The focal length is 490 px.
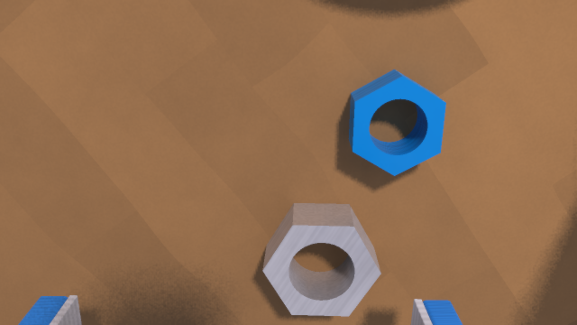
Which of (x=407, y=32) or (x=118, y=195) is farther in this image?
(x=118, y=195)

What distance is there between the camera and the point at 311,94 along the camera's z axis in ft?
0.50

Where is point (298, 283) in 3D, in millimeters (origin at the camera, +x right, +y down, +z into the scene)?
(3, 40, 160)

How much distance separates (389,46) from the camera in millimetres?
146

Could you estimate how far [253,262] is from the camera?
0.563 ft

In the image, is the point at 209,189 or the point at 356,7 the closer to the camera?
the point at 356,7

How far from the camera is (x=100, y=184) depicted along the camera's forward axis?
16.4cm

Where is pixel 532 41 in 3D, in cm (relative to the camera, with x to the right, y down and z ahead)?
(7.2, -3.6, 14.4)

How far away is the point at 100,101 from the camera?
0.15 metres

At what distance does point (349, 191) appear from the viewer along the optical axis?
0.16 m

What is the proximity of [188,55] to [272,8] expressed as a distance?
0.03 m

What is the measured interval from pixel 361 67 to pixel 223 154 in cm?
5.2

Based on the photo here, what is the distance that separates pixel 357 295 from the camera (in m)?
0.15

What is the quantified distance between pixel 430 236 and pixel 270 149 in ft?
0.20

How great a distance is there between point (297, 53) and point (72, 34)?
0.225 ft

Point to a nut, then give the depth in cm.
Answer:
(321, 285), 16.4 cm

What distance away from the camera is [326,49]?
147 mm
